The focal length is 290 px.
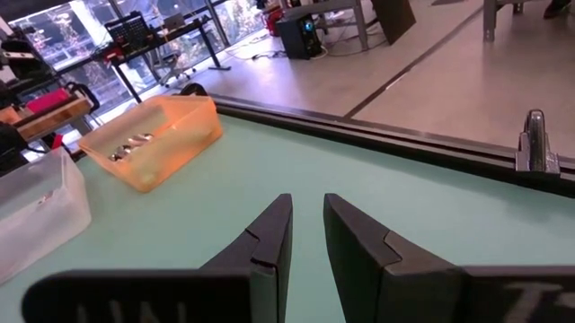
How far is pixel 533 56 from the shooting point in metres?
1.939

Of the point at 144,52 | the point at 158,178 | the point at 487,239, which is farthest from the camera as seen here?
the point at 144,52

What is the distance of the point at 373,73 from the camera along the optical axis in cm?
263.0

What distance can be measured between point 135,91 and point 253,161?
14.162ft

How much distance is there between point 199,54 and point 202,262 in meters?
4.785

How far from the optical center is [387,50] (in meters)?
2.924

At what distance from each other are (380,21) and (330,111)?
134.8 cm

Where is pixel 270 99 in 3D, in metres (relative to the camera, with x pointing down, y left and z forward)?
(-0.620, 0.146, 2.964)

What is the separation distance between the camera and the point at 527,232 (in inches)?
8.02

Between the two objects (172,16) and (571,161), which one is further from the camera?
(172,16)

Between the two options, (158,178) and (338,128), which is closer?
(338,128)

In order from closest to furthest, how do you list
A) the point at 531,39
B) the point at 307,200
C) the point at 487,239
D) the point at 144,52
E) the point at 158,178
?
the point at 487,239, the point at 307,200, the point at 158,178, the point at 531,39, the point at 144,52

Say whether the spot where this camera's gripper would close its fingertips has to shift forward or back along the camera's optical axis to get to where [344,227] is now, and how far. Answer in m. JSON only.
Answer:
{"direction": "back", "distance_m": 0.026}

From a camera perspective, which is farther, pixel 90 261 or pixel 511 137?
pixel 511 137

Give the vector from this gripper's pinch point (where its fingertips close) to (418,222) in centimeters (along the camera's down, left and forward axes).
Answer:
(3.3, -9.9, 13.2)

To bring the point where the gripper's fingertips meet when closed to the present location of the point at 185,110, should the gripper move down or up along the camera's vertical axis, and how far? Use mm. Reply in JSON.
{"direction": "up", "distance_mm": 118}

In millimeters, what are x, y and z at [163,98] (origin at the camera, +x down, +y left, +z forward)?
(-136, 265, 638)

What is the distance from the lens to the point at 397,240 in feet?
0.234

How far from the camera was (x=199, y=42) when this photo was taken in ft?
14.785

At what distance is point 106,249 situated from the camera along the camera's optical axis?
361 millimetres

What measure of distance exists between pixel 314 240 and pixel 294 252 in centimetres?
2.2

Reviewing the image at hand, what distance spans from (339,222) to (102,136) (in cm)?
65.1

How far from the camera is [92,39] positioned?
3697mm

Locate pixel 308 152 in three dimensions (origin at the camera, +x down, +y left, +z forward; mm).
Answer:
(-10, -30, 383)

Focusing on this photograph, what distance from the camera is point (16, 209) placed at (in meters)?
0.559

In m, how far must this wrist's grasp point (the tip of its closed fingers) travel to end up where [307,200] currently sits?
0.202

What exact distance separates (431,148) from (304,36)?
3.493 meters
